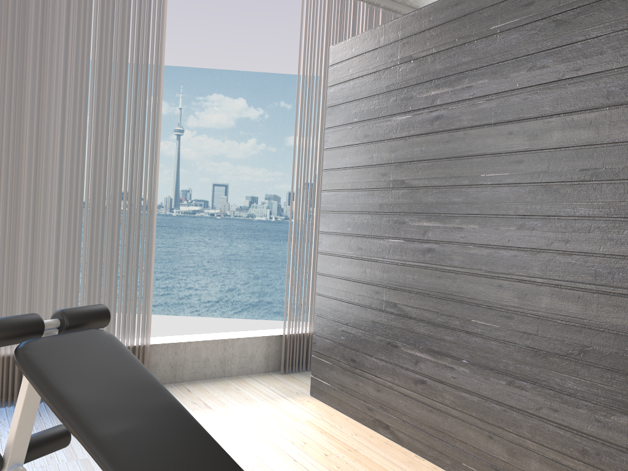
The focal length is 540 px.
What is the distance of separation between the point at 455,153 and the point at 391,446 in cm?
143

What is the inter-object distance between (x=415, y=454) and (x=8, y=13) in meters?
2.99

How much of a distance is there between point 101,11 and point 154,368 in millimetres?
2112

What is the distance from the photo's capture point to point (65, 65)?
296cm

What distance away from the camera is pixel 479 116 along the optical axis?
233 centimetres

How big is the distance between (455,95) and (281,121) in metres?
30.6

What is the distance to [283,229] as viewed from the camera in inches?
1279

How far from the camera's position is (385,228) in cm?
282

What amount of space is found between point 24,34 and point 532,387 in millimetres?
2945

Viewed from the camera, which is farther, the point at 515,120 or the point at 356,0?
the point at 356,0

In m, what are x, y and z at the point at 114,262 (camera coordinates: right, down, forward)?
(-1.15, 0.15, 3.13)

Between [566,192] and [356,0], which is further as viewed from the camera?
[356,0]

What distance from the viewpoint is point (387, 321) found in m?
2.78

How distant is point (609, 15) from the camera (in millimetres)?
1865

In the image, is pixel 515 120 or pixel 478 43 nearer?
pixel 515 120

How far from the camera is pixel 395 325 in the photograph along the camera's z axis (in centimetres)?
273

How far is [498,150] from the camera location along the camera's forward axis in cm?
223

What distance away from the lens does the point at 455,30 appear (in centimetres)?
246

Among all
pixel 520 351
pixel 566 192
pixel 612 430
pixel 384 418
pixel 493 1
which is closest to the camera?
pixel 612 430

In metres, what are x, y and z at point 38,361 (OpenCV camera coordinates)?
(-0.75, 0.34, 1.48)

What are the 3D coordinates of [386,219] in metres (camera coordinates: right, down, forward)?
(0.37, -0.08, 2.81)

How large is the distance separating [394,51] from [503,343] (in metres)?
1.55

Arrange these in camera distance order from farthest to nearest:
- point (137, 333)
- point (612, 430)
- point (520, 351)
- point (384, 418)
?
point (137, 333)
point (384, 418)
point (520, 351)
point (612, 430)
